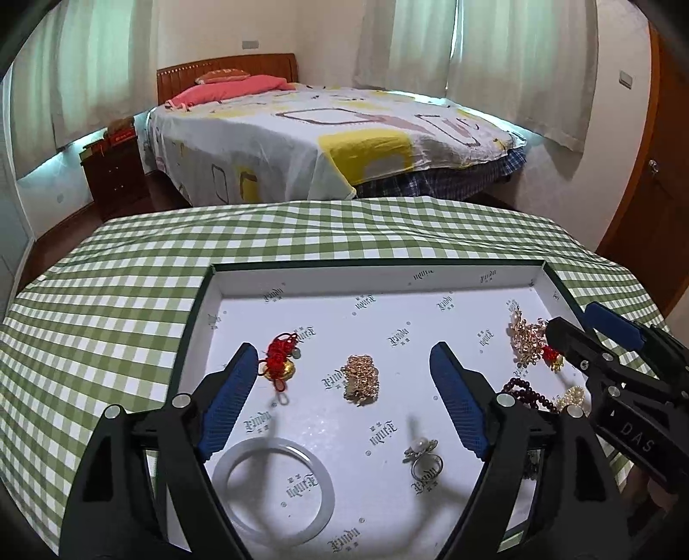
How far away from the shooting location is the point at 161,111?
4.038 ft

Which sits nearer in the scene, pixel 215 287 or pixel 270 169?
pixel 215 287

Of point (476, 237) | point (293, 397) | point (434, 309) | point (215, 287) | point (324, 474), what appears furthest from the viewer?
point (476, 237)

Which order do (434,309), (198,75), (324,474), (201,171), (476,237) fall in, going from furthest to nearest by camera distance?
(198,75)
(201,171)
(476,237)
(434,309)
(324,474)

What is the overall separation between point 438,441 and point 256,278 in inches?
7.11

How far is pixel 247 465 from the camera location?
0.393 ft

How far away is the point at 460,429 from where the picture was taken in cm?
7.7

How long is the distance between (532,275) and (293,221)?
0.289 m

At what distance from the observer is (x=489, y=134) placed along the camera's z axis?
950 millimetres

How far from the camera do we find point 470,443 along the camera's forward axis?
0.222ft

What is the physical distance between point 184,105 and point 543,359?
1959 mm

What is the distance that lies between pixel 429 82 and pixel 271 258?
1.686 metres

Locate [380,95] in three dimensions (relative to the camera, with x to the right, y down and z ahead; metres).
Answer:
(0.204, -1.059, 1.270)

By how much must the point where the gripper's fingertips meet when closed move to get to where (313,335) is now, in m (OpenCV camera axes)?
(-0.023, 0.008, 0.063)

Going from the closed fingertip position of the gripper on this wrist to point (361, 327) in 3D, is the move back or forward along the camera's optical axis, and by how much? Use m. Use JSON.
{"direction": "forward", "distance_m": 0.072}

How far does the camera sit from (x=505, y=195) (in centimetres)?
139.6

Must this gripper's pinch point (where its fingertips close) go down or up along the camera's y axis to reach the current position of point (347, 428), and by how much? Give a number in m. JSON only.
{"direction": "down", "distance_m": 0.058}

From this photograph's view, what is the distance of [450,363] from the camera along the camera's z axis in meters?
0.094

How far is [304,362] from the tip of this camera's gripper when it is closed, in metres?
0.060

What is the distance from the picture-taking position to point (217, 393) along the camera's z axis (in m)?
0.076

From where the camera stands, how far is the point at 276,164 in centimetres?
43.2

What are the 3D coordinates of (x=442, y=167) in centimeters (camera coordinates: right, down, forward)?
(24.7, -28.0, 60.1)

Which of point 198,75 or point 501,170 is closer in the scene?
point 501,170

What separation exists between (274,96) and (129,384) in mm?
1491

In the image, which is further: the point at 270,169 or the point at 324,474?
the point at 270,169

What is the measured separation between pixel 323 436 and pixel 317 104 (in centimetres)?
89.1

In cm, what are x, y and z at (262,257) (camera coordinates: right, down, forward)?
(-8.2, -2.1, 25.6)
